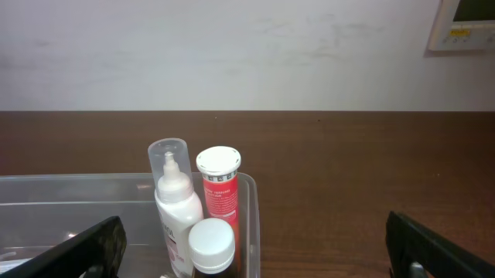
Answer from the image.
In the gripper's own coordinates, how far up or down is the white cap located at (212, 242) from its approach axis?
=> 0.055 meters down.
how far is the white cap located at (212, 242) off the gripper centerline, left or right?
=> 0.021 meters left.
How far does the hand need to go straight ahead to be even with the white cap located at (212, 242)?
=> Roughly 0.045 meters.
